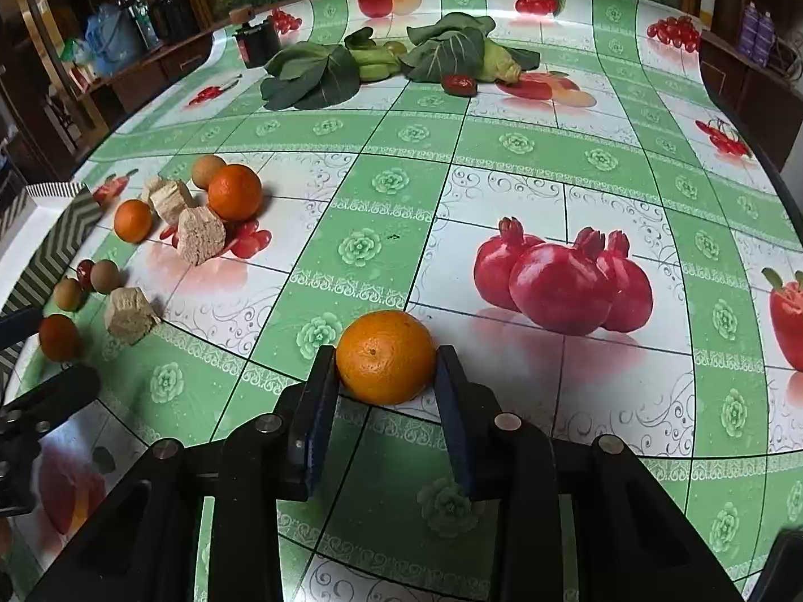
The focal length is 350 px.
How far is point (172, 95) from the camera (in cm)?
41.9
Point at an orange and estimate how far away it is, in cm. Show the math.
Pixel: (386, 356)
Endpoints: (335, 357), (435, 357)
Size in pixels = 435 - 335 = 100 px
Real size: about 3.2 cm
Depth = focal length * real size / size in pixels = 350 * 3.2 / 100 = 11.2 cm
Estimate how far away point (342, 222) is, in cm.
17.9
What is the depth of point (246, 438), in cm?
7.1
